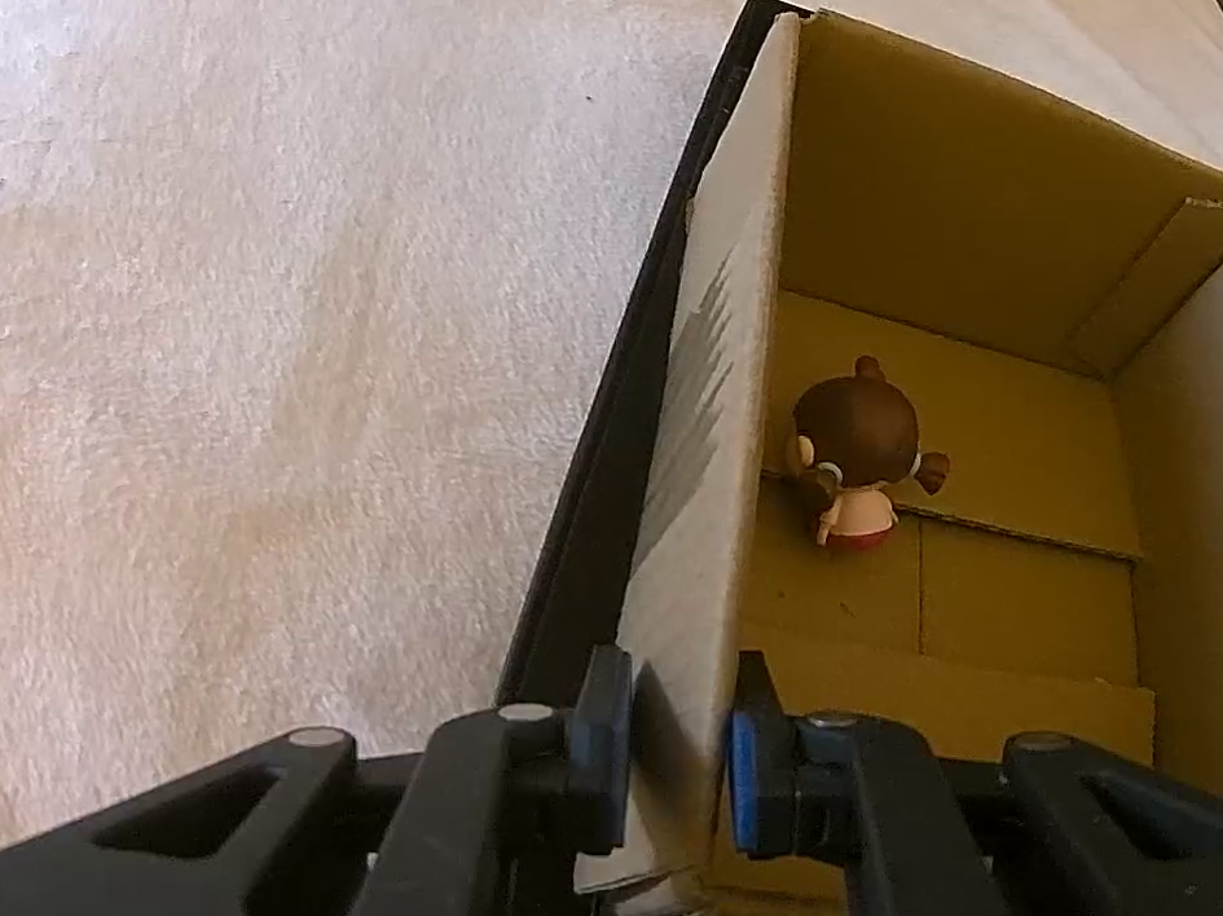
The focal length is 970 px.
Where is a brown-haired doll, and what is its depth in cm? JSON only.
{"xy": [857, 427], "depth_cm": 23.1}
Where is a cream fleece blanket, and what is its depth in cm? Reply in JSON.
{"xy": [166, 164], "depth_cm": 26.6}
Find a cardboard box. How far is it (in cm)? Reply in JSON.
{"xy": [1144, 556], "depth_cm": 26.0}
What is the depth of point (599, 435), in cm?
22.7
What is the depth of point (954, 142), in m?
0.234
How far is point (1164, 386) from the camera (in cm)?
26.7
